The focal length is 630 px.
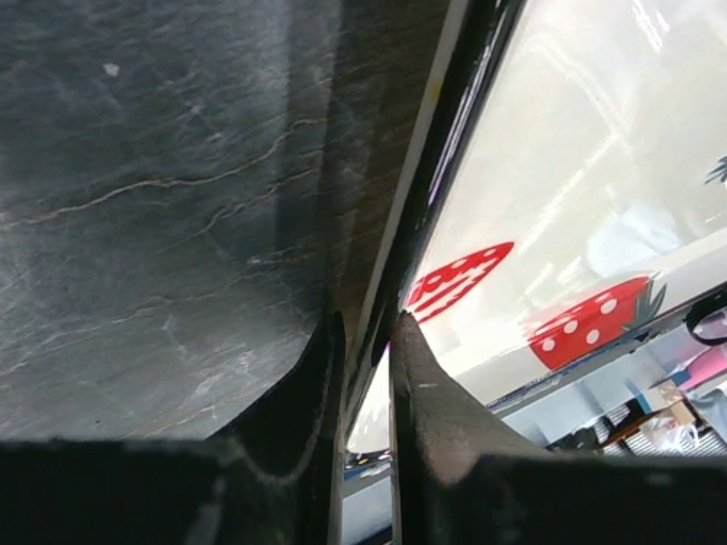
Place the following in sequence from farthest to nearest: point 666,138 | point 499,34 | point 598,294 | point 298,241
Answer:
1. point 598,294
2. point 666,138
3. point 298,241
4. point 499,34

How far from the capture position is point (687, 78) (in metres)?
0.130

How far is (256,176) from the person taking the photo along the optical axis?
93 mm

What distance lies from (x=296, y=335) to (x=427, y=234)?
4.3 cm

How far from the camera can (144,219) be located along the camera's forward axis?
89 millimetres

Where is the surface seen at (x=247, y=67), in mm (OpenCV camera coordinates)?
(-14, -25, 75)

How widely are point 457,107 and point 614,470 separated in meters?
0.074

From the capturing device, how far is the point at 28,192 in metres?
0.075

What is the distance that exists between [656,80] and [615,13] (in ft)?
0.100

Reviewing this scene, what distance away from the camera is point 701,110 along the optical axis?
5.77 inches

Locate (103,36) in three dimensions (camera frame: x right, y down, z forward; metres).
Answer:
(-0.026, -0.024, 0.063)

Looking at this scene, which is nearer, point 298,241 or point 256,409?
point 256,409

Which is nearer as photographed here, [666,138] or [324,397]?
[324,397]

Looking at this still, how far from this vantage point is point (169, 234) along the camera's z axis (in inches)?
3.71

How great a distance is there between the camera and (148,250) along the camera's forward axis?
95 millimetres

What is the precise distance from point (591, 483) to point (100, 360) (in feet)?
0.331

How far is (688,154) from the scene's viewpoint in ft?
0.541

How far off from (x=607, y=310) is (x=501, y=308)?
90 mm

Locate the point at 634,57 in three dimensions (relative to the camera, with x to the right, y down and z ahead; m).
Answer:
(0.051, -0.040, 0.114)

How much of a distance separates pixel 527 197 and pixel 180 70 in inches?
3.59

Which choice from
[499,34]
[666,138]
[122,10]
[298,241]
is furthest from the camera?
[666,138]

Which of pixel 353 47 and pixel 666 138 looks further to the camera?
pixel 666 138

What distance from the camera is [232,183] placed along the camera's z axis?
9.1 centimetres
